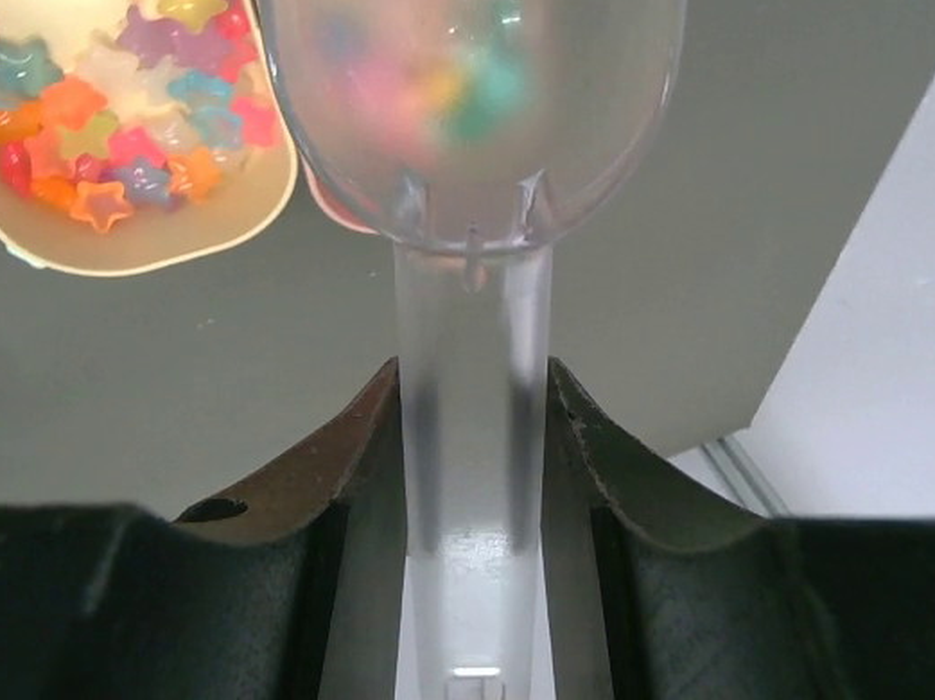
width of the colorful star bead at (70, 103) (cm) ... 2
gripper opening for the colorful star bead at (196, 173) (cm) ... 2
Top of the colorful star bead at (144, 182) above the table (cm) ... 2
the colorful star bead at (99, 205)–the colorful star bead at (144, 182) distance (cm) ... 2
